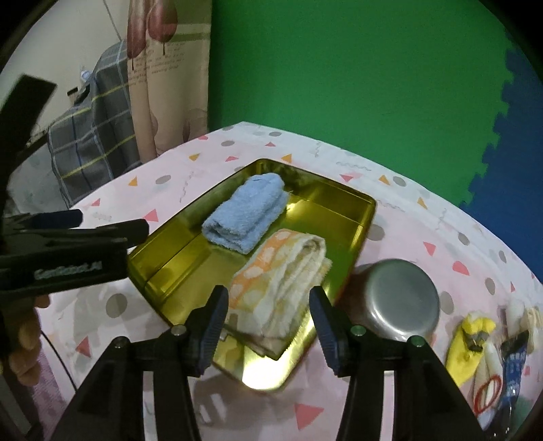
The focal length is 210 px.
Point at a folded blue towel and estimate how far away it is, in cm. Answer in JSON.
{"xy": [244, 214], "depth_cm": 23.0}
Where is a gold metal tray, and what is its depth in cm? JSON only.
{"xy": [190, 251], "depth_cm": 23.2}
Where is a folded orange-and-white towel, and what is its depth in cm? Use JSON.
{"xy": [282, 282], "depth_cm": 16.2}
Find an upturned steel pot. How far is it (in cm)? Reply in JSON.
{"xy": [397, 302], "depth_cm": 14.6}
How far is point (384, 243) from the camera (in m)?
0.243
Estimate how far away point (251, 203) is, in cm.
24.2
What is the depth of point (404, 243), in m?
0.242
